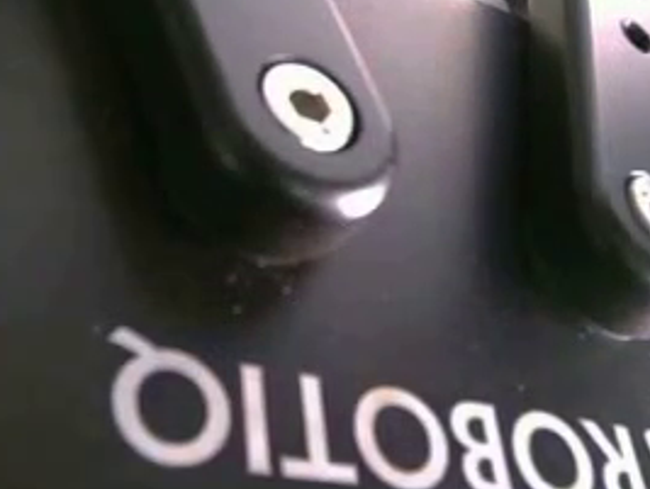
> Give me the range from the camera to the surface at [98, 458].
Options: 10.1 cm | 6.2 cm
6.2 cm
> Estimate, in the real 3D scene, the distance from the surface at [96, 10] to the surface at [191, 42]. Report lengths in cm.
1.3 cm
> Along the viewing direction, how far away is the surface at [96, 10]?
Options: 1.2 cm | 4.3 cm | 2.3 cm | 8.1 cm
8.1 cm
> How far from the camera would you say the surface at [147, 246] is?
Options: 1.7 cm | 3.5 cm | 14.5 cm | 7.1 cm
7.1 cm
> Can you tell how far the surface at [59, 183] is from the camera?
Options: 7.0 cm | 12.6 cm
7.0 cm
